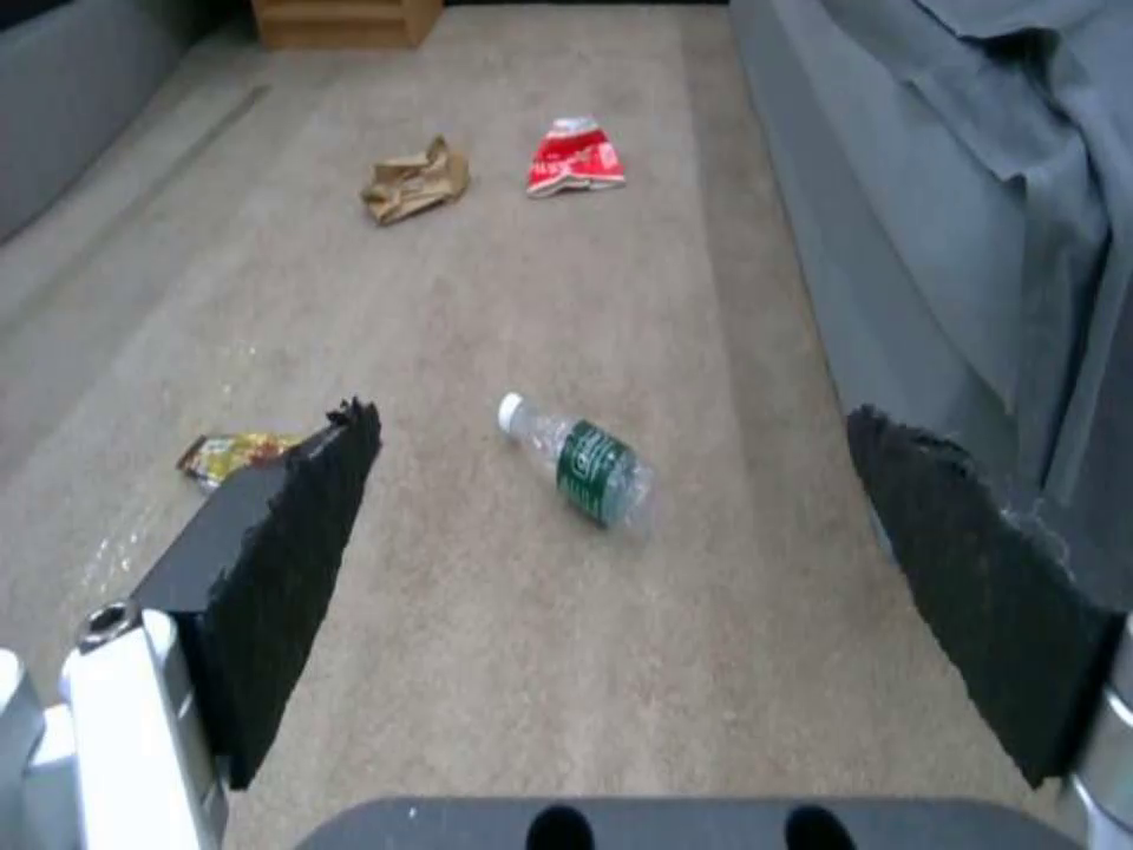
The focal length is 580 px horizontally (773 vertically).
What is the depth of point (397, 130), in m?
1.141
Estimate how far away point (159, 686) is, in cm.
6.2
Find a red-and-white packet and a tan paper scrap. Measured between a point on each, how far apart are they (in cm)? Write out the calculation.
Red-and-white packet: pixel (576, 157), depth ~ 98.0 cm
Tan paper scrap: pixel (413, 183), depth ~ 92.6 cm
Gap across the image ~ 26.9 cm
Depth gap = 98.0 - 92.6 = 5.4 cm
Total distance = sqrt(gap across the image**2 + depth gap**2) = sqrt(26.9**2 + 5.4**2) = 27.4 cm
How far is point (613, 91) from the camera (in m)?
1.245
